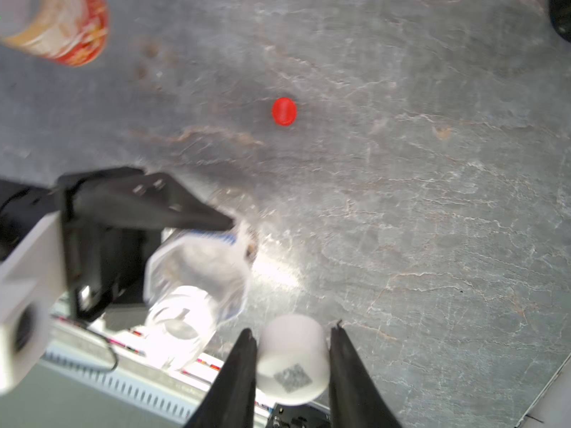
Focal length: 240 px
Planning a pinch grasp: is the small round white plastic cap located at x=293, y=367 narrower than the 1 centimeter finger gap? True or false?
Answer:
False.
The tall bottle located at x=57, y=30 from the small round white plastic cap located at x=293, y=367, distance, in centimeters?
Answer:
Approx. 22.6 centimeters.
